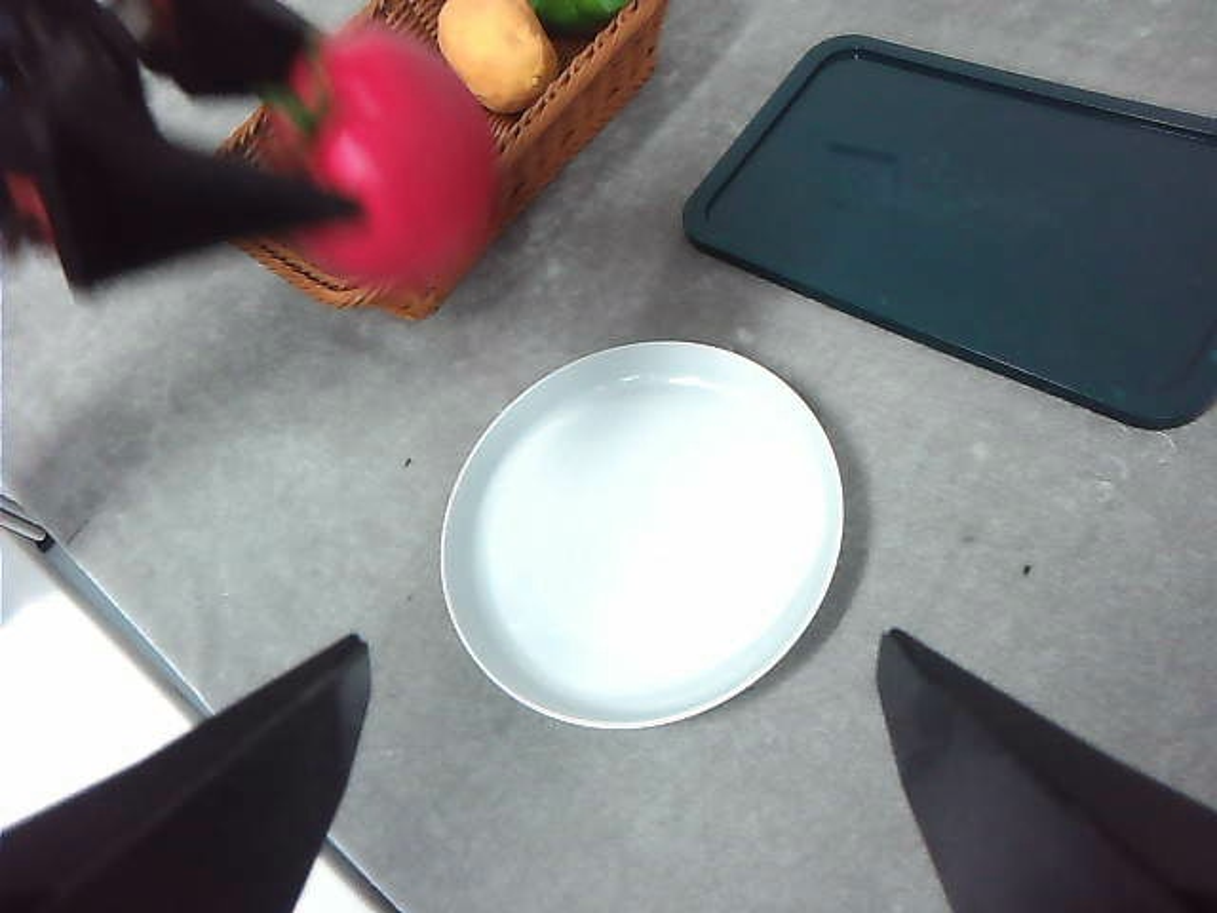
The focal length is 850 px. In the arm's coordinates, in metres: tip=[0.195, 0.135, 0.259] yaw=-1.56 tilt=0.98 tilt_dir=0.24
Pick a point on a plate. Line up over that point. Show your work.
Plate: at (643, 533)
Going straight down, the gripper lands at: (828, 872)
Gap right in the picture ≈ -0.063 m
Gap up in the picture ≈ 0.140 m
Picture right, in the arm's axes = (cos(yaw), sin(yaw)) = (cos(-1.56), sin(-1.56)) = (0.011, -1.000)
Picture up, in the arm's axes = (-sin(yaw), cos(yaw)) = (1.000, 0.011)
Move = gap right × picture right + gap up × picture up = -0.063 × (0.011, -1.000) + 0.140 × (1.000, 0.011) = (0.139, 0.065) m
Goal = tip + move = (0.195, 0.135) + (0.139, 0.065) = (0.334, 0.200) m
Distance to move = √(0.139² + 0.065²) = 0.153 m
Lined up already (within 0.02 m)? 0.153 ≥ 0.02, so no
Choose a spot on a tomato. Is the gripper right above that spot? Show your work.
Tomato: at (392, 155)
Going straight down, the gripper lands at: (828, 872)
Gap right in the picture ≈ -0.080 m
Gap up in the picture ≈ 0.169 m
Picture right, in the arm's axes = (cos(yaw), sin(yaw)) = (cos(-1.56), sin(-1.56)) = (0.011, -1.000)
Picture up, in the arm's axes = (-sin(yaw), cos(yaw)) = (1.000, 0.011)
Move = gap right × picture right + gap up × picture up = -0.080 × (0.011, -1.000) + 0.169 × (1.000, 0.011) = (0.168, 0.082) m
Goal = tip + move = (0.195, 0.135) + (0.168, 0.082) = (0.363, 0.217) m
Distance to move = √(0.168² + 0.082²) = 0.187 m
Lined up (within 0.02 m)? 0.187 ≥ 0.02, so no
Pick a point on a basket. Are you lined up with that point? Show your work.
Basket: at (554, 96)
Going straight down, the gripper lands at: (828, 872)
Gap right in the picture ≈ -0.090 m
Gap up in the picture ≈ 0.373 m
Picture right, in the arm's axes = (cos(yaw), sin(yaw)) = (cos(-1.56), sin(-1.56)) = (0.011, -1.000)
Picture up, in the arm's axes = (-sin(yaw), cos(yaw)) = (1.000, 0.011)
Move = gap right × picture right + gap up × picture up = -0.090 × (0.011, -1.000) + 0.373 × (1.000, 0.011) = (0.372, 0.094) m
Goal = tip + move = (0.195, 0.135) + (0.372, 0.094) = (0.567, 0.229) m
Distance to move = √(0.372² + 0.094²) = 0.384 m
Lined up (within 0.02 m)? 0.384 ≥ 0.02, so no
